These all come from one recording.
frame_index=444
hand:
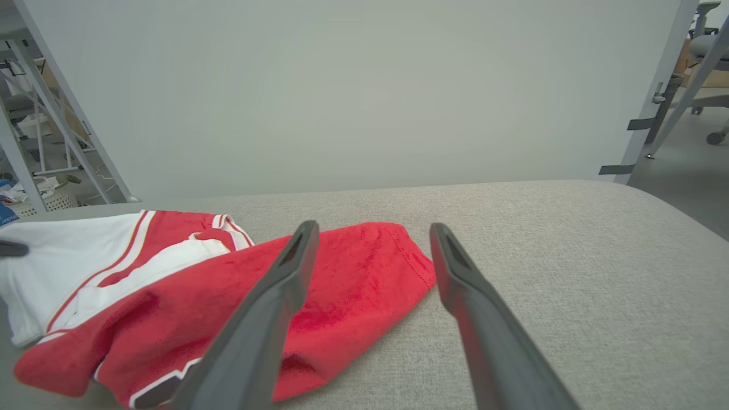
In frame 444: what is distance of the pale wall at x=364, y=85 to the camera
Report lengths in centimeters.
Approx. 51.7 cm.
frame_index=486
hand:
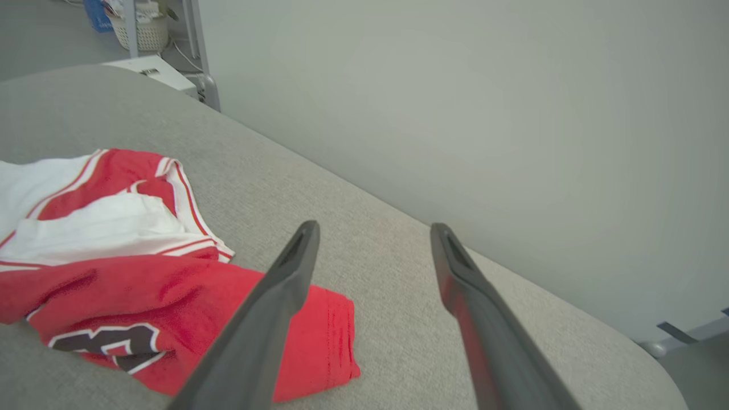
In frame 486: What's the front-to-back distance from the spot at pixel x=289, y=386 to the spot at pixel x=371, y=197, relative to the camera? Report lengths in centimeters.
Approx. 21.1 cm.
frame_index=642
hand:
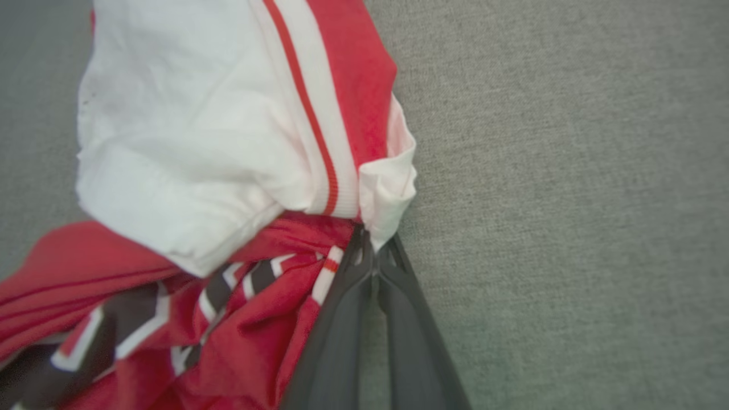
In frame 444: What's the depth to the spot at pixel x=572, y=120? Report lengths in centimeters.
Approx. 50.4 cm.
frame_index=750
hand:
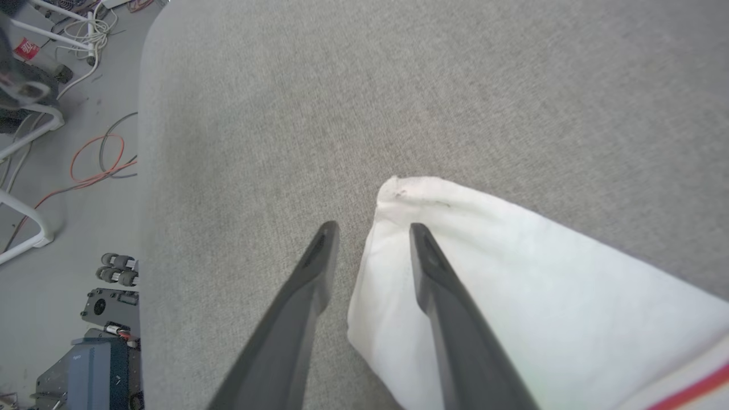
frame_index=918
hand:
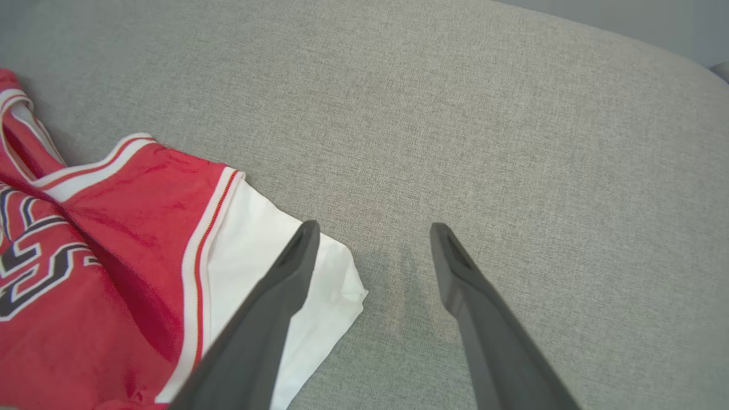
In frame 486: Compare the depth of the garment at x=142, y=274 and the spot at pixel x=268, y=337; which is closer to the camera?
The spot at pixel x=268, y=337.
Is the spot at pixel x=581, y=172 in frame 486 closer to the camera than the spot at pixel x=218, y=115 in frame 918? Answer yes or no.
No.
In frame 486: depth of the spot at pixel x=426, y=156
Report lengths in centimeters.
Approx. 52.4 cm.
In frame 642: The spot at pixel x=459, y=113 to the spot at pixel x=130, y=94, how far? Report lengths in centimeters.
Approx. 14.1 cm.
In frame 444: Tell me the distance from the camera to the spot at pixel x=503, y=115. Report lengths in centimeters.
Approx. 51.5 cm.
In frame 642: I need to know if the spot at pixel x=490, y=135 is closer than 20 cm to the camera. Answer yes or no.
Yes.
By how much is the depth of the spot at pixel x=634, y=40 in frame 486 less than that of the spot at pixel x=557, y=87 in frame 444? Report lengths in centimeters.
18.1 cm.
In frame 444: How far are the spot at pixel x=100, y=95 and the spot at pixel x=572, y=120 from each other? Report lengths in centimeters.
Approx. 97.4 cm.
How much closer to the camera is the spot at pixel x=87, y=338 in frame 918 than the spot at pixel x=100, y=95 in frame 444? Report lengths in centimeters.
45.3 cm.
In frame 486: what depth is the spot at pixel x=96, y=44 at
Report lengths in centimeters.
Approx. 122.8 cm.
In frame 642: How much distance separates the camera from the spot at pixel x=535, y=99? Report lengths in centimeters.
Approx. 11.3 cm.
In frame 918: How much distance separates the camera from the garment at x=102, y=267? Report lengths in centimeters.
Approx. 17.2 cm.
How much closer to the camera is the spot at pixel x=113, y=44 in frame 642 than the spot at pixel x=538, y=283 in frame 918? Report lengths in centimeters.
6.2 cm.
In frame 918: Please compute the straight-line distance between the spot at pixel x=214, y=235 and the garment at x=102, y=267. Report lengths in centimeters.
Approx. 7.1 cm.
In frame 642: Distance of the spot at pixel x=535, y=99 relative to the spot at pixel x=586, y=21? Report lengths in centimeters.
Approx. 5.1 cm.
